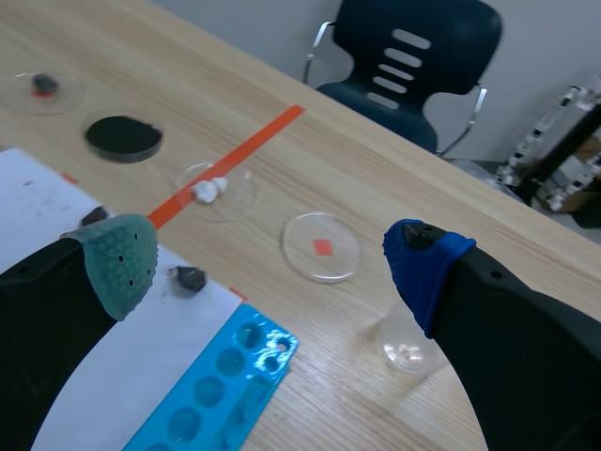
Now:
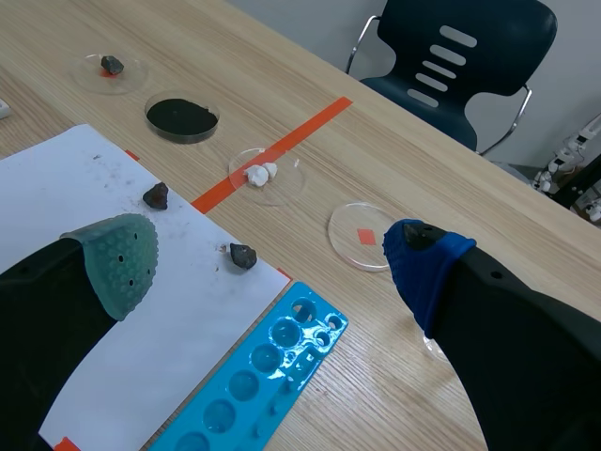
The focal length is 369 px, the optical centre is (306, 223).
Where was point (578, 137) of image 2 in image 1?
[534, 131]
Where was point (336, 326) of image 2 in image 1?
[287, 347]
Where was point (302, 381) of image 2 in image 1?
[257, 409]
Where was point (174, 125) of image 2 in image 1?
[115, 144]
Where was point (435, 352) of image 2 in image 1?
[399, 361]
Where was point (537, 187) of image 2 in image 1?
[500, 181]
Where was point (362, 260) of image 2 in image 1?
[319, 272]
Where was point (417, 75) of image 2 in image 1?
[374, 79]
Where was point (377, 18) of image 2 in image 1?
[331, 24]
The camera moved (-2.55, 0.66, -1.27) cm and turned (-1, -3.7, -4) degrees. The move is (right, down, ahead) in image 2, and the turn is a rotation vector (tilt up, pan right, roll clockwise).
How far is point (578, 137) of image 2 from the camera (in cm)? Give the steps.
Same point in image 1: (534, 131)
Lens distortion: small
With the camera's turn undone = (534, 131) rotated by (1, 3.7, 4) degrees = (576, 138)
Shift in x = 576 − 578 = -2 px, too small to triangulate
Depth ≈ 155.7 cm
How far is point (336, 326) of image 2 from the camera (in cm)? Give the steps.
Same point in image 1: (287, 347)
Lens distortion: small
With the camera's turn undone = (287, 347) rotated by (1, 3.7, 4) degrees = (303, 339)
Shift in x = 303 − 336 = -33 px
Pixels from centre = 303 − 306 = -3 px
Depth = (focal length × move right − pixels from centre × move ahead) ÷ shift = (369 × (-2.55) − (-3) × (-1.27)) ÷ (-33) = (-940.95 − 3.81) ÷ (-33) = -944.76 ÷ (-33) = 28.6 cm
